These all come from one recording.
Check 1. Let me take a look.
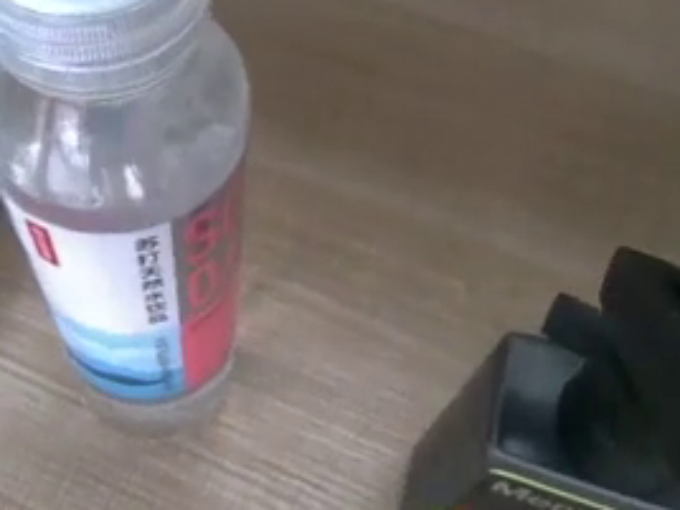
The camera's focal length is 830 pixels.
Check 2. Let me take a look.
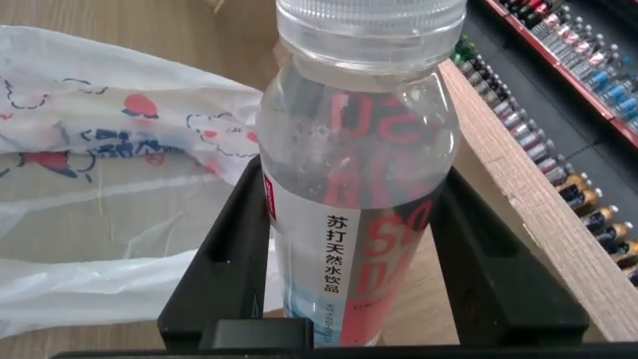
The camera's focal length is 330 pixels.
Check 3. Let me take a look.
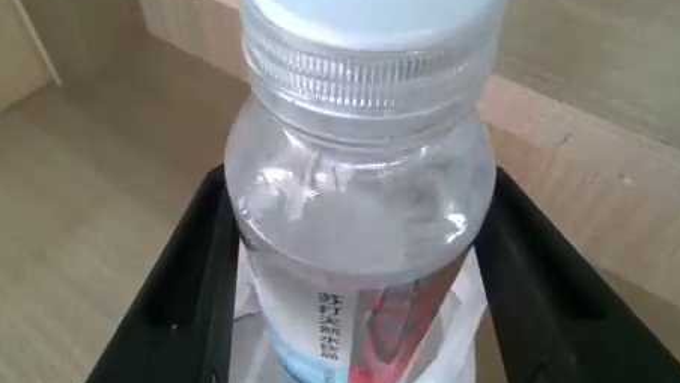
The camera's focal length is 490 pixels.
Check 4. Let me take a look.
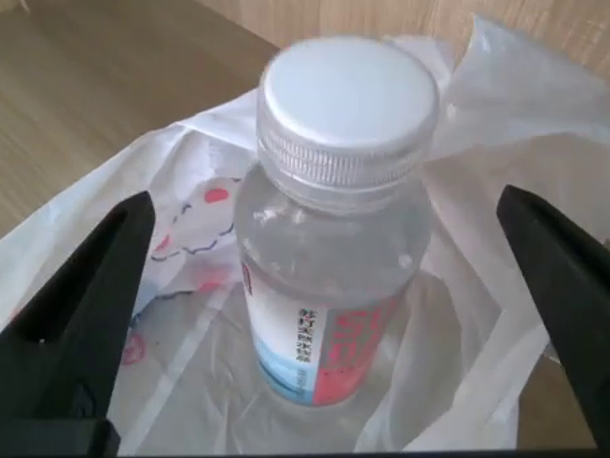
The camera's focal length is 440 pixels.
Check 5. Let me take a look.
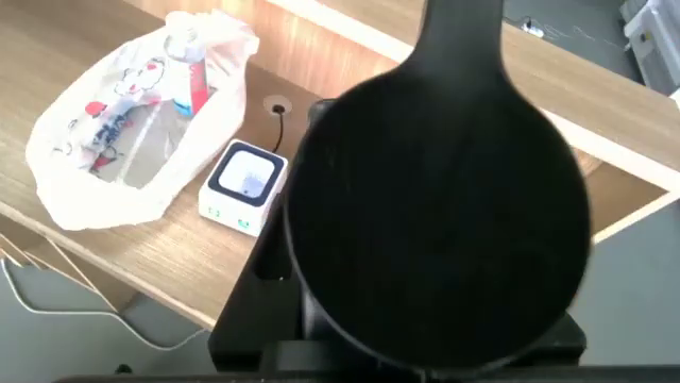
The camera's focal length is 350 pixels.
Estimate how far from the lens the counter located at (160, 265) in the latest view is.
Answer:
Approx. 46.6 cm.
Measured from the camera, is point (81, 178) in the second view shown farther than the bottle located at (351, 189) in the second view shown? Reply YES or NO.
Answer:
YES.
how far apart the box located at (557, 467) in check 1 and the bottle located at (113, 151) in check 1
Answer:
Approx. 12.5 cm.
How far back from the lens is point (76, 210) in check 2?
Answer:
Approx. 25.0 cm.
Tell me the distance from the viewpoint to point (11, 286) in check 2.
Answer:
Approx. 16.1 cm.
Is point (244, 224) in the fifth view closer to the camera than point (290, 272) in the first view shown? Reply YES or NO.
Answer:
NO.
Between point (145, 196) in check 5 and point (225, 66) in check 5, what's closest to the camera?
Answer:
Point (145, 196) in check 5.
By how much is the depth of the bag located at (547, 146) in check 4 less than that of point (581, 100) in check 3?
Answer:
6.2 cm.
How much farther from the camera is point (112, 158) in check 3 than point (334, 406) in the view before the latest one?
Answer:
30.1 cm.
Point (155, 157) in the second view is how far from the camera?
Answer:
Approx. 32.6 cm.
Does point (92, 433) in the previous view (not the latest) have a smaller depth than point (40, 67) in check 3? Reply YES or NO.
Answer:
YES.
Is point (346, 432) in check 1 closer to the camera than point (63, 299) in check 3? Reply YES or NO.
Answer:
YES.
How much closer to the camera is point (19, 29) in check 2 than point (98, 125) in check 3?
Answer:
34.1 cm.
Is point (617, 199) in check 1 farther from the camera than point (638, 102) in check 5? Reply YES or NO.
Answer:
NO.
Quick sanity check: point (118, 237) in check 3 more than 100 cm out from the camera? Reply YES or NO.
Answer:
NO.
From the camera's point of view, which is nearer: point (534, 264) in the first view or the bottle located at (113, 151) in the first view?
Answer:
The bottle located at (113, 151) in the first view.
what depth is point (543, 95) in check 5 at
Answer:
Approx. 41.6 cm.
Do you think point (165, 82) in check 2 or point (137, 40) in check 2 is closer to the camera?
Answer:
Point (165, 82) in check 2.
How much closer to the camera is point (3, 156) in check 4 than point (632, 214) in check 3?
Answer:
6.9 cm.
